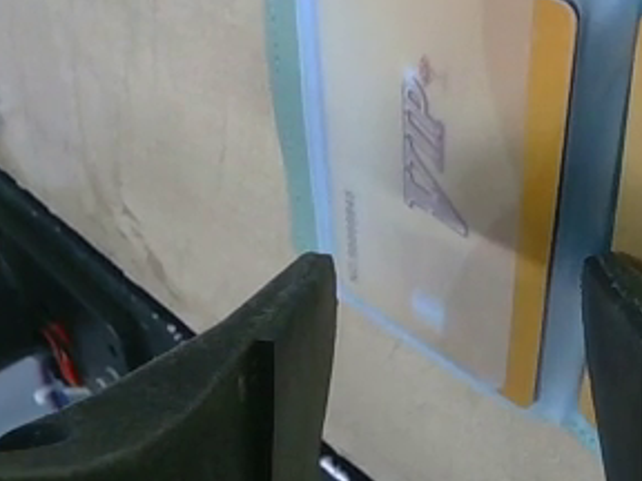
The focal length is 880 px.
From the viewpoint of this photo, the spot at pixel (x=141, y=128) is 280 millimetres away.
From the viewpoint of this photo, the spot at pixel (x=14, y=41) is 333 millimetres away.
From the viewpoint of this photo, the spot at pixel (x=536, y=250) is 146 millimetres away.
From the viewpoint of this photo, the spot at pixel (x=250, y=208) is 247 millimetres away.
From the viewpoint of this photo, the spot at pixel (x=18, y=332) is 416 millimetres away.
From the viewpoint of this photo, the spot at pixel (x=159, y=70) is 252 millimetres away.
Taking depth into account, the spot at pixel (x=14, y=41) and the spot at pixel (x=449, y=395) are 216 millimetres apart.
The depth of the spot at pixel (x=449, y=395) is 210 millimetres.
